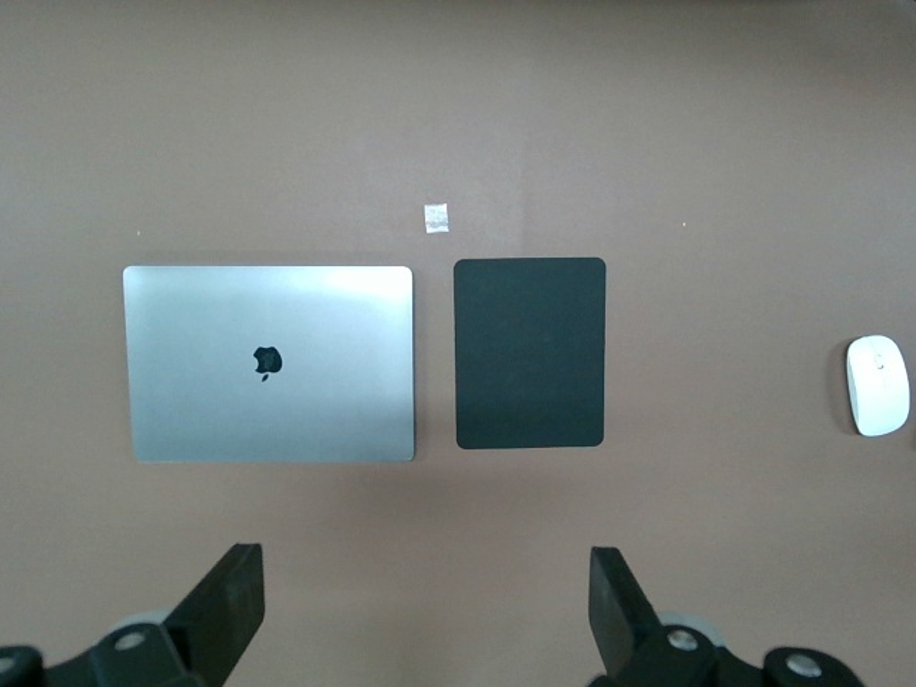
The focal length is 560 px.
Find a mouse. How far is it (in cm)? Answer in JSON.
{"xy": [876, 371], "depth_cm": 60.2}
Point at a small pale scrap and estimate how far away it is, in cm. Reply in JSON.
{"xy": [437, 213], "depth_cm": 58.6}
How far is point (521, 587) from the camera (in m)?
0.636
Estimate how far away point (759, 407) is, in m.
0.617
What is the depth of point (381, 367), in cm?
59.6
